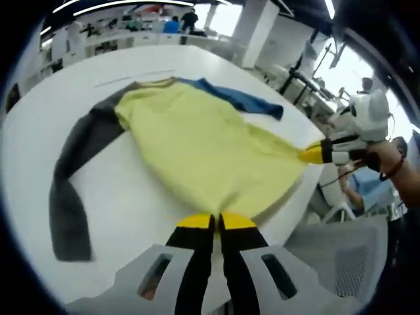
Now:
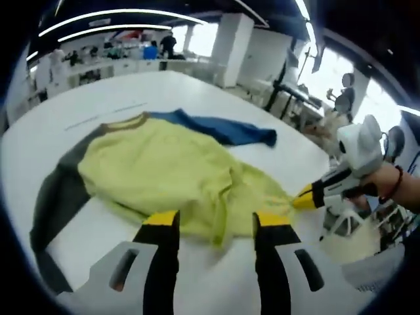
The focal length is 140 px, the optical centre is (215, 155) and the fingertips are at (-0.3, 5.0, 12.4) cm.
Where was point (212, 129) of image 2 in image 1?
[229, 97]
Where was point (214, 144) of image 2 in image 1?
[231, 107]
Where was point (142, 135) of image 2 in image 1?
[170, 93]
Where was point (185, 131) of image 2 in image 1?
[207, 95]
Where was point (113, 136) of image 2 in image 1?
[144, 91]
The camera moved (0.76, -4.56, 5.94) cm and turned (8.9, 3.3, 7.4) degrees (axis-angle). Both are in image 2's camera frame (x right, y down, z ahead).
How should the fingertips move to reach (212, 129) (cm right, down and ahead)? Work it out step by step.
Match in image 1: (229, 97)
Lens distortion: too large to triangulate
Depth ≈ 30.7 cm
Right of the camera ≈ -0.5 cm
Down from the camera ≈ -5.8 cm
Offset = (right, down, depth) - fingertips = (-0.5, -5.8, 30.7) - (-0.3, 5.0, 12.4) = (-0.2, -10.8, 18.3) cm
Between the fingers? no
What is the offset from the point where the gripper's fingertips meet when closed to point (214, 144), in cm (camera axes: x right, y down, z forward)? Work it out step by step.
Match in image 1: (231, 107)
Lens distortion: too large to triangulate
Depth ≈ 28.2 cm
Right of the camera ≈ -0.2 cm
Down from the camera ≈ -2.4 cm
Offset = (right, down, depth) - fingertips = (-0.2, -2.4, 28.2) - (-0.3, 5.0, 12.4) = (0.1, -7.4, 15.8) cm
Between the fingers? no
